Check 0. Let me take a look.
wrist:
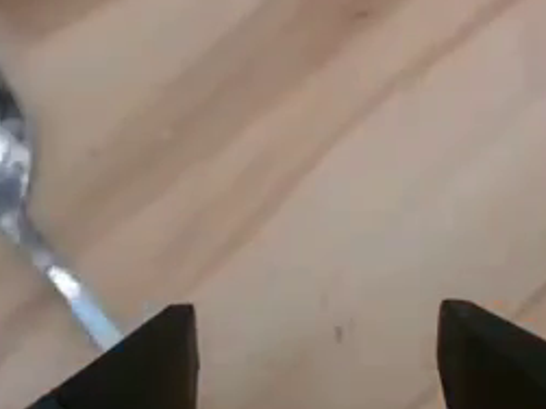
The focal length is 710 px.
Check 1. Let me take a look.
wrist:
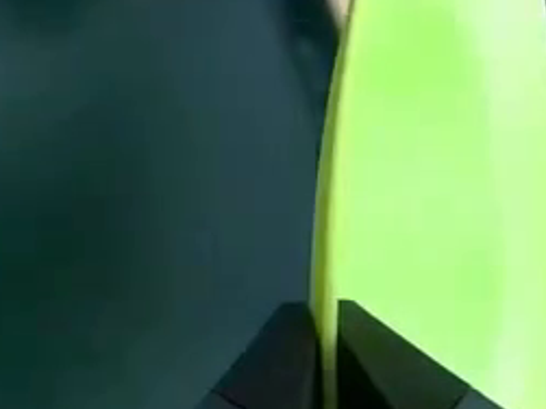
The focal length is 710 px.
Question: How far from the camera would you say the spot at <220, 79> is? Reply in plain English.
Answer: 36.4 cm.

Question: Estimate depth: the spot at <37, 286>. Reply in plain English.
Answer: The camera is 27.1 cm from the spot at <37, 286>.

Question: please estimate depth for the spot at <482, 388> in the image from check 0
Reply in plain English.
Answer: Around 9.0 cm.

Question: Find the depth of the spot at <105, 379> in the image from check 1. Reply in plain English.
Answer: Close to 29.0 cm.

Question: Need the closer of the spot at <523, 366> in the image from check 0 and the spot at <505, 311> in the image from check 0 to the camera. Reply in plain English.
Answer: It looks like the spot at <523, 366> in the image from check 0 is nearer.

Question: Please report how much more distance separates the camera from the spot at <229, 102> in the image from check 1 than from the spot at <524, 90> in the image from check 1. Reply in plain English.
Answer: That's about 17.1 cm.

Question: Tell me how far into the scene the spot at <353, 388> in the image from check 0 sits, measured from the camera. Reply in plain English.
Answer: Looks like 16.3 cm.

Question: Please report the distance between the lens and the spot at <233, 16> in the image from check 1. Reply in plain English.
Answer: Its depth is about 37.6 cm.

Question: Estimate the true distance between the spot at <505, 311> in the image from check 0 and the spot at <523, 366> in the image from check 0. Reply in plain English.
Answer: Close to 9.9 cm.

